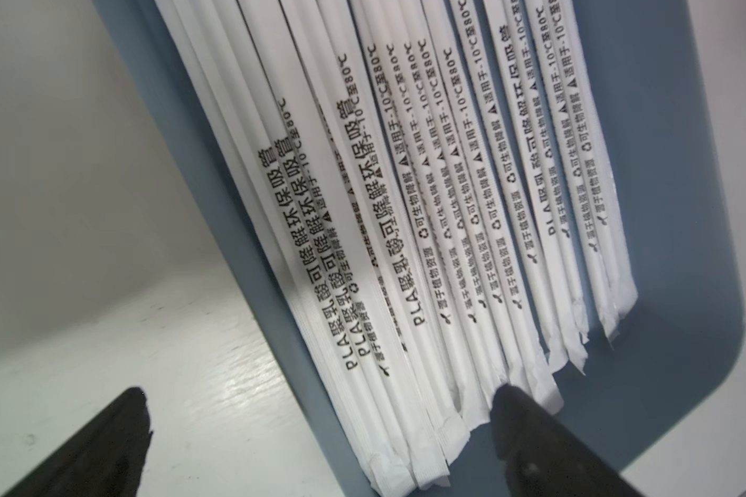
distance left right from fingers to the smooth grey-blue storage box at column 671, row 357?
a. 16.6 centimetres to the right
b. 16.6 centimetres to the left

a

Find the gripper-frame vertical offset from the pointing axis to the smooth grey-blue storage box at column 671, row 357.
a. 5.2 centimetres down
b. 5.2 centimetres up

a

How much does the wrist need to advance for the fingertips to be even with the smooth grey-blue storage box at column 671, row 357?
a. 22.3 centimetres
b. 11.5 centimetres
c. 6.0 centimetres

c

